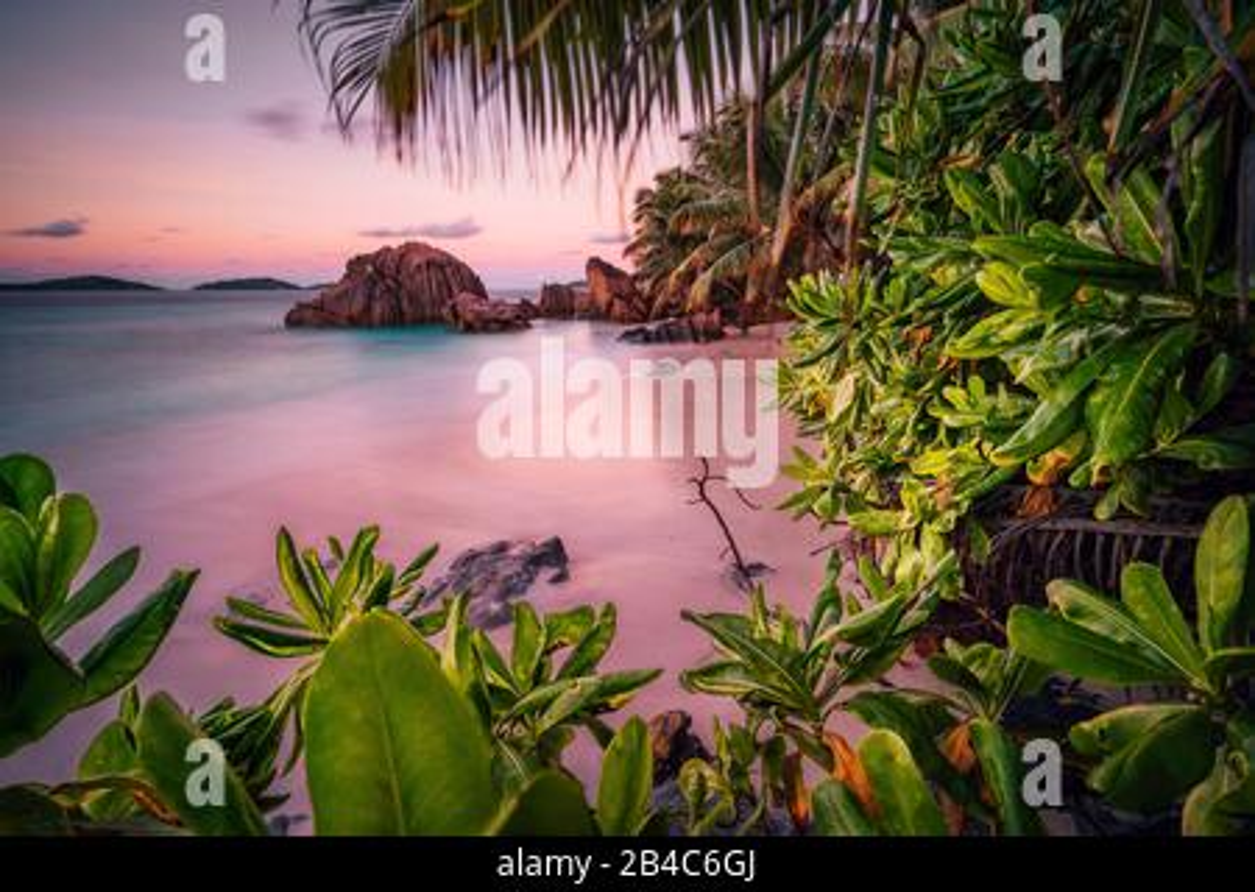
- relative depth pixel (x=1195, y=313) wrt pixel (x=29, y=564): 0.4 m
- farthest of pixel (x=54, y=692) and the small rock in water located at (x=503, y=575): the small rock in water located at (x=503, y=575)
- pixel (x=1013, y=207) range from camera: 2.4 m
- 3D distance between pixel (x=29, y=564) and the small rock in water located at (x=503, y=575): 3.3 m
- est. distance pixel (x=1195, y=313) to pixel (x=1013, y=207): 0.6 m
